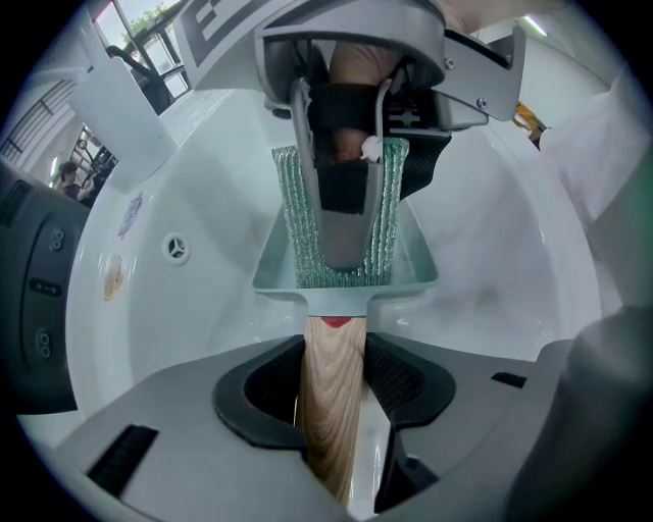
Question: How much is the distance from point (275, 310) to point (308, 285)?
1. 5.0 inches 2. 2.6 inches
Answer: 2

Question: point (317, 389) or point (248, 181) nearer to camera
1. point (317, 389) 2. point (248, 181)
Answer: 1

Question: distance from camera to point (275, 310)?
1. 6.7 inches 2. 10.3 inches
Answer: 1

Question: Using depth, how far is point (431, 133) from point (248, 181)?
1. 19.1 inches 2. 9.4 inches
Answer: 2

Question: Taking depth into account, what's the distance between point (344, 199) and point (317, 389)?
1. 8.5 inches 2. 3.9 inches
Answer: 2

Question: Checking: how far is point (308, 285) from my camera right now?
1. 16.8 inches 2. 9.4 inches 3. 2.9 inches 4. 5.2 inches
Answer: 4

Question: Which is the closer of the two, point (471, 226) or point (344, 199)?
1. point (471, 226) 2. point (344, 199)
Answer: 2

